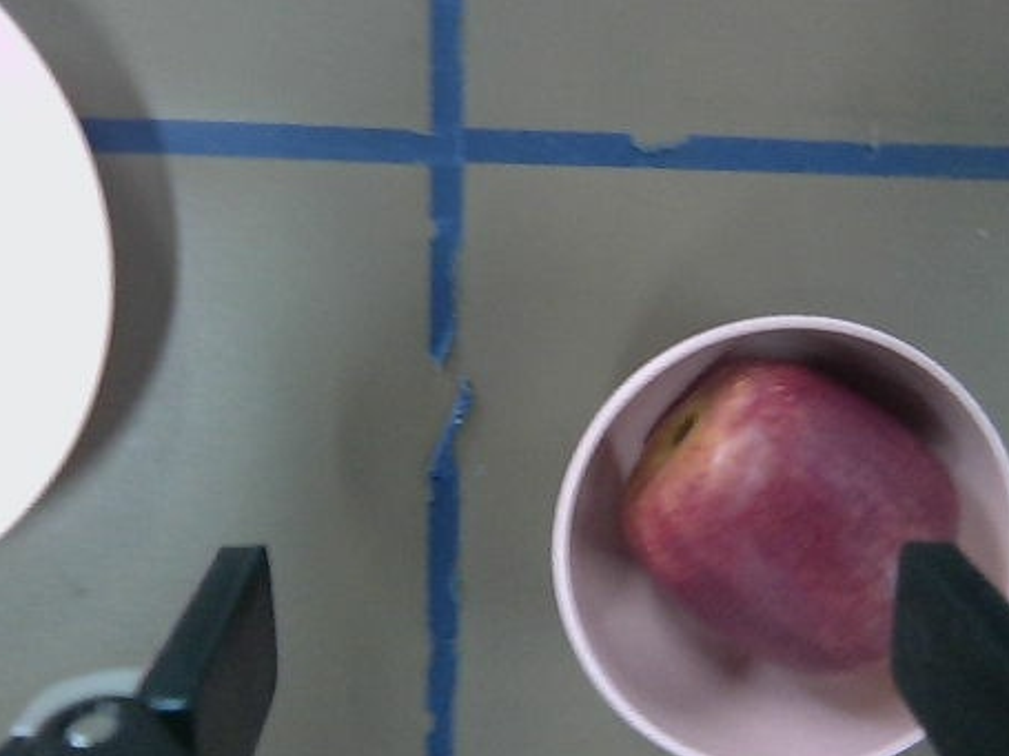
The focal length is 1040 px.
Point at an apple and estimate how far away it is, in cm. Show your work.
Position in the image: (781, 491)
Opposite edges: (716, 634), (855, 392)
Apparent span = √((855 - 716)² + (634 - 392)²) = 279 px
True span ≈ 7.3 cm
Distance from the camera = focal length · true span / apparent span = 1040 · 7.3 / 279 = 27.2 cm
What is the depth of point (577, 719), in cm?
32.1
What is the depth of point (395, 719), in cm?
31.8
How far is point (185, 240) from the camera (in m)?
0.30
